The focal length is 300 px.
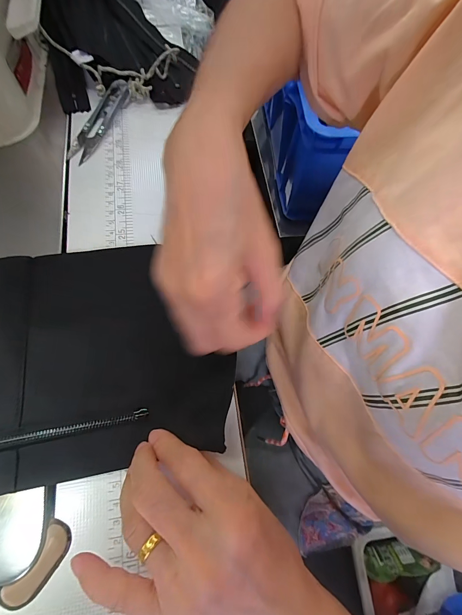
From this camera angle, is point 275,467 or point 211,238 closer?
point 211,238

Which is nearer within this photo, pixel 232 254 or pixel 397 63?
pixel 232 254

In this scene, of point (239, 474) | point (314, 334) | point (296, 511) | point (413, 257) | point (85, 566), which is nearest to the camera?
point (85, 566)

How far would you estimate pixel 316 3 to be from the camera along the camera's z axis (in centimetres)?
20.9

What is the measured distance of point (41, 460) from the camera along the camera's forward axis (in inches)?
7.51

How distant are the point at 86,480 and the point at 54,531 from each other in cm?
3.1

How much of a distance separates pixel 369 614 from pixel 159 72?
0.996m

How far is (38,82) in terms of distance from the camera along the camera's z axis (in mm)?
307

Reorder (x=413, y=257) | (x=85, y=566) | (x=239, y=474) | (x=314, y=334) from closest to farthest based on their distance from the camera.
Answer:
(x=85, y=566)
(x=413, y=257)
(x=239, y=474)
(x=314, y=334)

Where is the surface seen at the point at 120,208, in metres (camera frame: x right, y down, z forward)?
(-0.097, -0.087, 0.267)

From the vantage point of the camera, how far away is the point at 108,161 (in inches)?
11.18

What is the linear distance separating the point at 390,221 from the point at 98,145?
0.263m

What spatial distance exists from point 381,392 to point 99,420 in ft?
0.616

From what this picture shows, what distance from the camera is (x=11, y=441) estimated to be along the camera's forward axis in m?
0.192

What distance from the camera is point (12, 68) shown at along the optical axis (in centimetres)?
25.9

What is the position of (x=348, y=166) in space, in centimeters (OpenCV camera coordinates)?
(9.7, -11.6, 25.1)

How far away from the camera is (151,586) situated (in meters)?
0.142

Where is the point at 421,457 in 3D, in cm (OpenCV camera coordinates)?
(11.5, 9.1, 18.4)

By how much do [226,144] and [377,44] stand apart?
142 millimetres

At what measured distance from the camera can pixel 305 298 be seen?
0.298 meters

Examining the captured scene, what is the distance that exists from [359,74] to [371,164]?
0.199ft

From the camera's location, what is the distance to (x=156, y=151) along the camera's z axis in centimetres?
29.3

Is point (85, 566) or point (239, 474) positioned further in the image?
point (239, 474)
